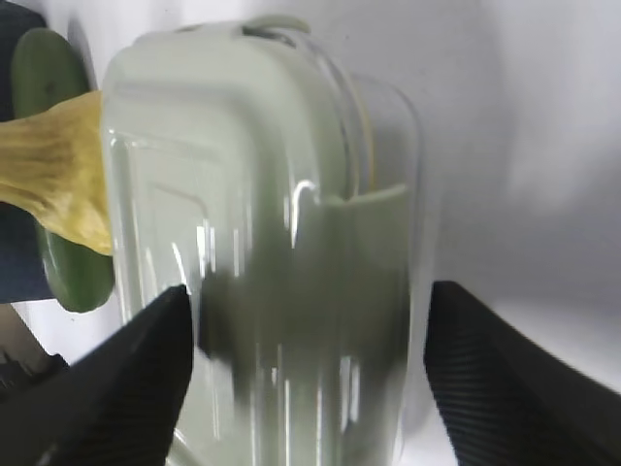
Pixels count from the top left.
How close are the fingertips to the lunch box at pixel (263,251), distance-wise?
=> Approximately 3.0 cm.
